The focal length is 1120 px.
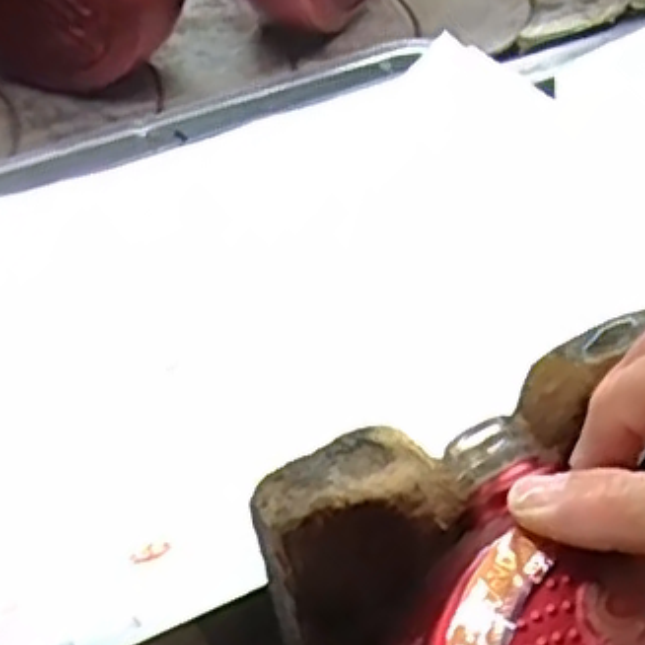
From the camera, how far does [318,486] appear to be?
25.9 cm

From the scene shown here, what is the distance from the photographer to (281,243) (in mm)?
501

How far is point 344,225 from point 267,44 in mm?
169

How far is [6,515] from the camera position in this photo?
1.229 feet

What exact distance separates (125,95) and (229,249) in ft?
0.511

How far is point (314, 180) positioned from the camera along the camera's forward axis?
1.685 feet

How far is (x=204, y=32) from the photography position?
64.8 cm

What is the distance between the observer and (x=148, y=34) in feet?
1.827

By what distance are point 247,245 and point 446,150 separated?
0.104 meters

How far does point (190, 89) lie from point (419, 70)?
130 millimetres

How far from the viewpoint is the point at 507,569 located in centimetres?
23.8

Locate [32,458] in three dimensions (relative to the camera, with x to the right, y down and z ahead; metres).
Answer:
(-0.102, 0.048, 0.397)

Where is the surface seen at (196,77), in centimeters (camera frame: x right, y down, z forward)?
(-6.7, -13.1, 61.4)

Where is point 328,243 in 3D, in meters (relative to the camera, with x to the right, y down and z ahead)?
(0.003, -0.035, 0.501)

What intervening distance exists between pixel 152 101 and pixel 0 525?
0.964 ft

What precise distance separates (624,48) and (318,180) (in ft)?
0.627

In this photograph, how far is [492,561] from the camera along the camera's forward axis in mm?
242

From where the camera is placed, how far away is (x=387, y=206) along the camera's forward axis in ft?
1.669
